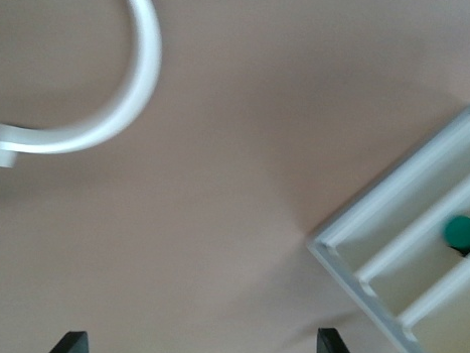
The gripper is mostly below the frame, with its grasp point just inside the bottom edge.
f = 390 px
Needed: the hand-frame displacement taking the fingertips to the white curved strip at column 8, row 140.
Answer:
Left 6 inches; up 3 inches; forward 5 inches.
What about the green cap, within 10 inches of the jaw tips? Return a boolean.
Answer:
False
